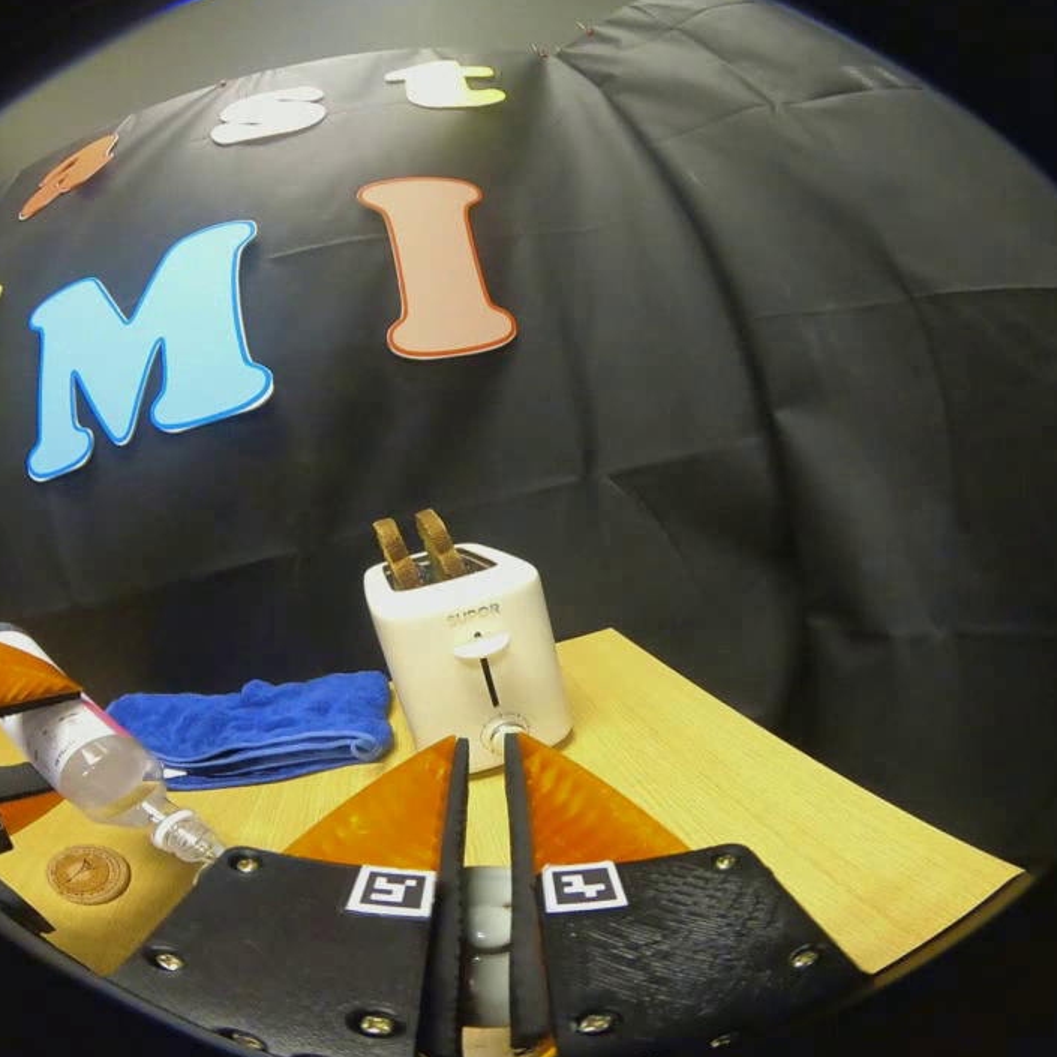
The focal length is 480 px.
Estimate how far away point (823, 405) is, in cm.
37.5
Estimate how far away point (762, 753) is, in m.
0.250
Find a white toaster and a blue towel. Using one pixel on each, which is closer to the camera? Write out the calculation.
White toaster: pixel (468, 643), depth ≈ 30.3 cm
Blue towel: pixel (269, 733), depth ≈ 36.5 cm
Comparison: 30.3 < 36.5
Closer: white toaster
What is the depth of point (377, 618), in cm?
31.4
